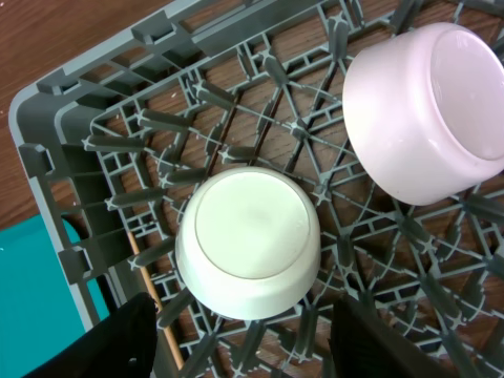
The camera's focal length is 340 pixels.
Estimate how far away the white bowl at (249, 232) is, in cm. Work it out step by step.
True size ≈ 11.1 cm
Opposite edges: (247, 167), (247, 319)
Apparent size = 319 - 167 = 152 px
Depth = focal length · true size / apparent size = 340 · 11.1 / 152 = 24.8 cm
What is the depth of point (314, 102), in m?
0.293
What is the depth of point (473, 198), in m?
0.264
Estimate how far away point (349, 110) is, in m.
0.211
